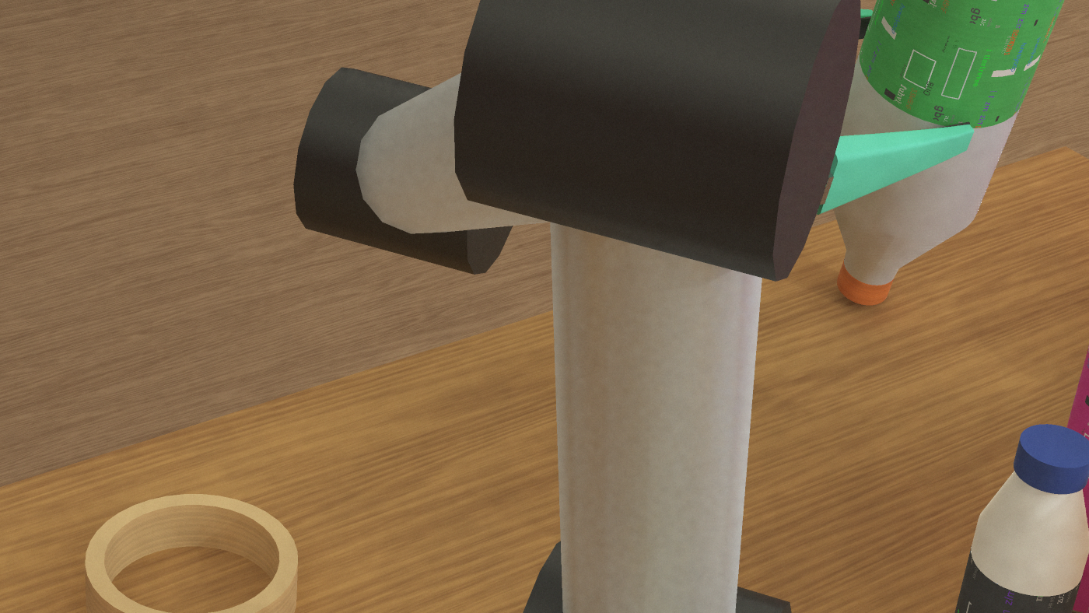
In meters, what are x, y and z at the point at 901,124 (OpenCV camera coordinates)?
(0.182, -0.093, 1.100)

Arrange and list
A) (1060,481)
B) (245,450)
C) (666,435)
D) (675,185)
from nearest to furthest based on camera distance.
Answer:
(675,185)
(666,435)
(1060,481)
(245,450)

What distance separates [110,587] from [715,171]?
0.485 m

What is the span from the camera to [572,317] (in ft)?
1.987

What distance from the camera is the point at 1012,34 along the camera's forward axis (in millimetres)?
1054

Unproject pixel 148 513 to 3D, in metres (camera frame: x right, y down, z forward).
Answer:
(-0.178, 0.093, 0.971)

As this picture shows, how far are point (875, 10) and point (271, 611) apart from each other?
43.7 cm

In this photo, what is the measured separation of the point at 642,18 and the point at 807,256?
29.73 inches

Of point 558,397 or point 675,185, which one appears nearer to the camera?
point 675,185

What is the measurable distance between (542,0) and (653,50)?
31 mm

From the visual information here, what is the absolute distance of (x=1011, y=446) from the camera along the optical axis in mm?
1123

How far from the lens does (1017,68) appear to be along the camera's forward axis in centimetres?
107.4

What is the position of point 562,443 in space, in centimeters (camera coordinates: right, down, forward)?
(0.6, 4.2, 66.6)

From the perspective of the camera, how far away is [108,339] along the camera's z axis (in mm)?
2311

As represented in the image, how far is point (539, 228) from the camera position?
2.600 metres

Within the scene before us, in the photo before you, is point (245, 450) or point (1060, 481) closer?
point (1060, 481)

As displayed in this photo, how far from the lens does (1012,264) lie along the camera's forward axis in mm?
1287

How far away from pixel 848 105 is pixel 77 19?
2.025 metres

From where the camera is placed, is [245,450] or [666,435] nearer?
[666,435]

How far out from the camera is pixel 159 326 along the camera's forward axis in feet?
7.682

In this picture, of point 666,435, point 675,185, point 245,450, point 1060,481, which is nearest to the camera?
point 675,185

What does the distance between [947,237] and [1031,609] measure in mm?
321

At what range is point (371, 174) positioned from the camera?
923mm
